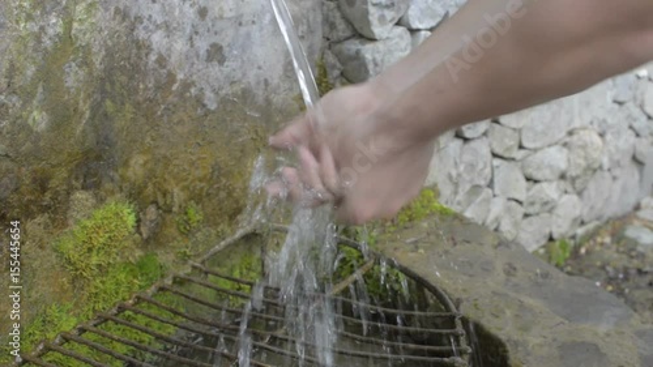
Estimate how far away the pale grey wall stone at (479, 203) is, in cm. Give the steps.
Edge pixels: (485, 187), (473, 221)
True size ≈ 12.8 cm
Size in the image = √((485 - 473)² + (221 - 187)²) = 36 px
Focal length ≈ 880 px
Depth = focal length × true size / size in the image = 880 × 12.8 / 36 = 312.9 cm
